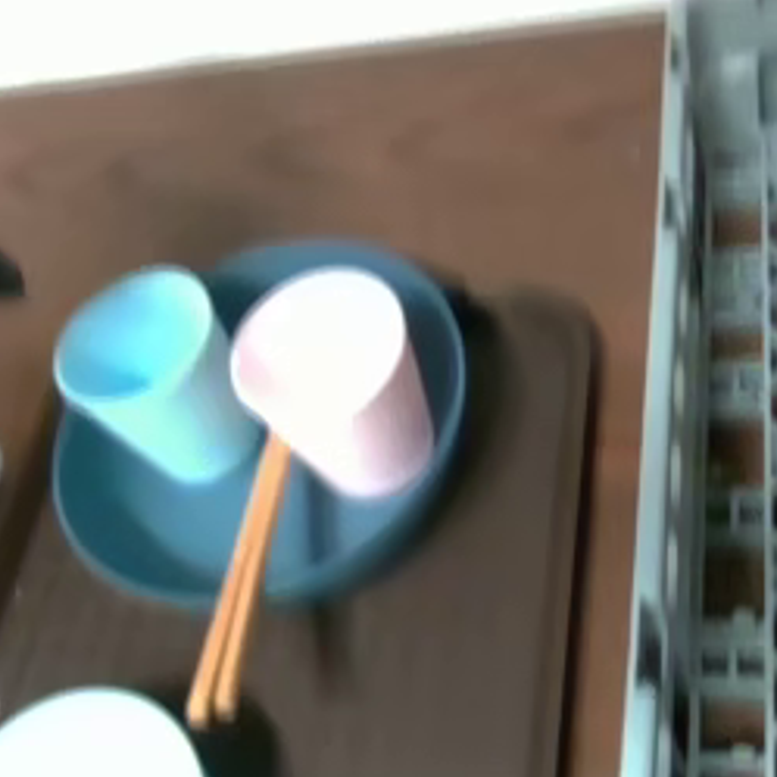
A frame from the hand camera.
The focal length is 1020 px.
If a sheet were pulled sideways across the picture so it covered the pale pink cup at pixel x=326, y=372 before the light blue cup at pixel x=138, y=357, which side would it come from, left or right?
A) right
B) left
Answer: A
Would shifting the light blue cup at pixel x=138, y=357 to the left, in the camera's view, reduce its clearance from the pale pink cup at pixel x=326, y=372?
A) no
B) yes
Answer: A
